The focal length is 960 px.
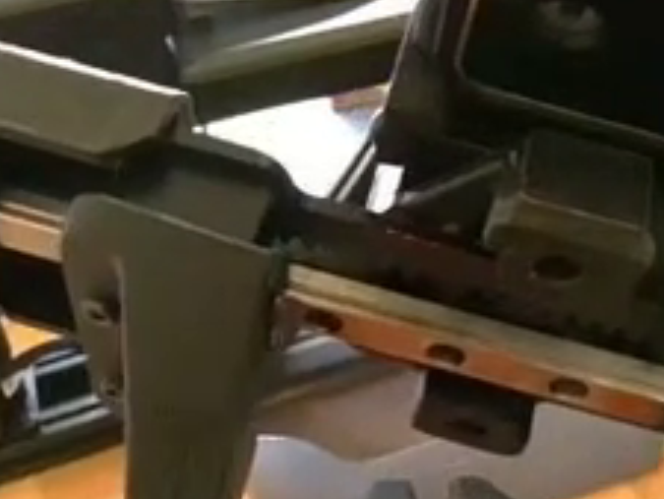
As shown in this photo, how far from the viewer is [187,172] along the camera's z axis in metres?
0.134

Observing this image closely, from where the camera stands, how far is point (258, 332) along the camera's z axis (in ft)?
0.432

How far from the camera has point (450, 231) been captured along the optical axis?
14.1cm

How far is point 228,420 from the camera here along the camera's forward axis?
0.130 meters
